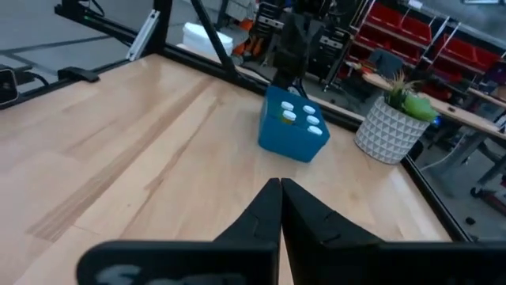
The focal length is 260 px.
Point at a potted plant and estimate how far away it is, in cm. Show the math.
Pixel: (401, 115)
Edge pixels: (369, 155), (417, 95)
Span in the image = √((417 − 369)² + (155 − 95)²) = 77 px
Physical span ≈ 17.0 cm
Depth = focal length × physical span / span in the image = 260 × 17.0 / 77 = 57.4 cm
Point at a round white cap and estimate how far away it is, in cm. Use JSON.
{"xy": [313, 130], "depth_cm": 47.1}
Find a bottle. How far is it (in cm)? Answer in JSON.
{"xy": [288, 115], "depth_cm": 49.0}
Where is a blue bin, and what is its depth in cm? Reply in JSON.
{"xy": [285, 138], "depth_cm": 46.2}
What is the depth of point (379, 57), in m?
3.201
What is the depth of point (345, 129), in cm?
73.0
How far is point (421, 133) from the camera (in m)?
0.589
